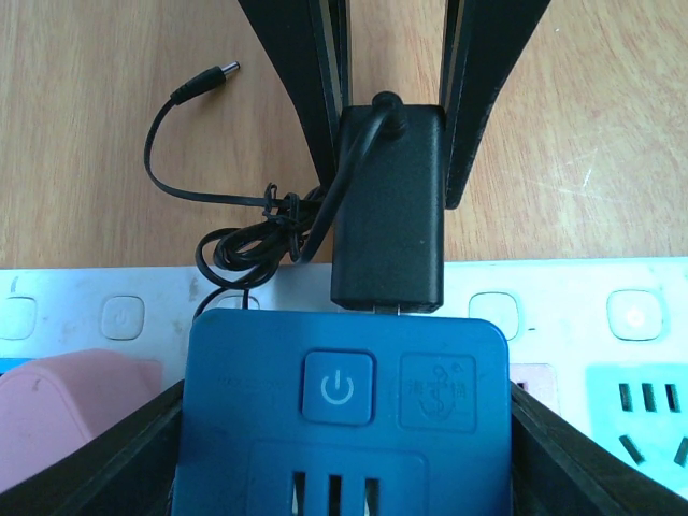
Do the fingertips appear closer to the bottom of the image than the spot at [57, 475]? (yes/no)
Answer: No.
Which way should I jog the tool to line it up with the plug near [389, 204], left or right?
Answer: It's right for the plug near [389, 204].
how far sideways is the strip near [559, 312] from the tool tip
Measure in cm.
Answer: Maybe 6.7 centimeters right.
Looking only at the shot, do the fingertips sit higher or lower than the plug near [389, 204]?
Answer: In the shot, the fingertips appear lower than the plug near [389, 204].
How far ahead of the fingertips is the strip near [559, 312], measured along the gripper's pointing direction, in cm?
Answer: I'd say 3.9 centimeters.
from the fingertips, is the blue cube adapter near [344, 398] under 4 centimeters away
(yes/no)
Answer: yes
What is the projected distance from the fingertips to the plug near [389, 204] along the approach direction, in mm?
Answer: It's 19 millimeters.
